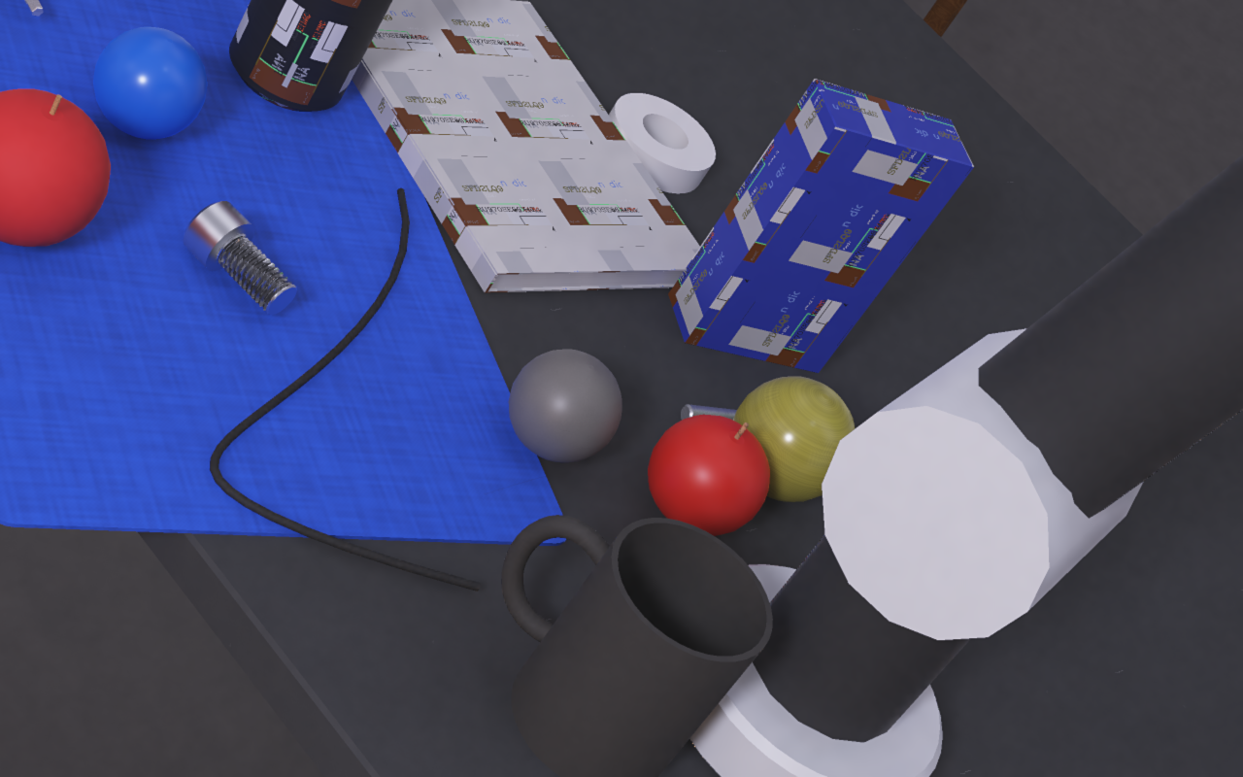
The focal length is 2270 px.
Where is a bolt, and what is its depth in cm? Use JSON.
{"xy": [237, 254], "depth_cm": 110.4}
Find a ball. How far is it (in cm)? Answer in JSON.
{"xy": [796, 432], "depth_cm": 117.0}
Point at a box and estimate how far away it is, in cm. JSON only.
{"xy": [819, 227], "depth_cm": 123.4}
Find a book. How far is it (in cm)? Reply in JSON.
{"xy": [518, 151], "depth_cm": 130.2}
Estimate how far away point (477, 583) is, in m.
1.049
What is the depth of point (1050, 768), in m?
1.167
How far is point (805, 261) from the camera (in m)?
1.251
